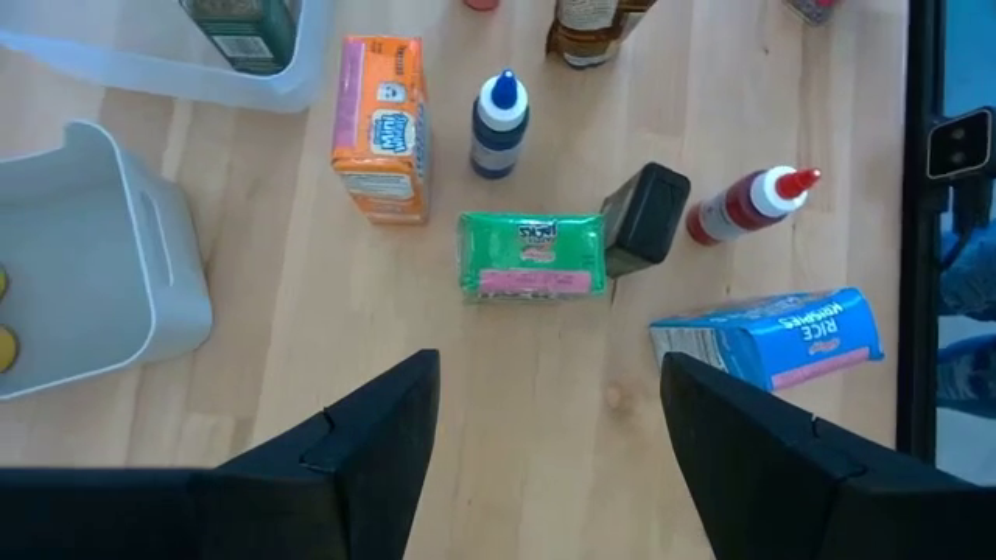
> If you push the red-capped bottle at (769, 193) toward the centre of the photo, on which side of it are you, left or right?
right
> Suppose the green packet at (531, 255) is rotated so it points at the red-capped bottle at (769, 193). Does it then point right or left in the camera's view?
right
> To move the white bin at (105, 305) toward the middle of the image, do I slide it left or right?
right
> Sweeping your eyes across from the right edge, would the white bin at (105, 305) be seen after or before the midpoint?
after
